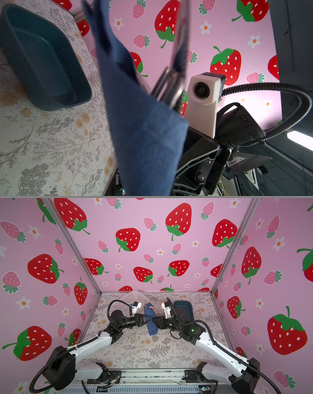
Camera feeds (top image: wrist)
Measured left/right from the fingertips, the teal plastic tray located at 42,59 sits 33.1 centimetres left.
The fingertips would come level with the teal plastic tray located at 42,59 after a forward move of 30.0 centimetres.
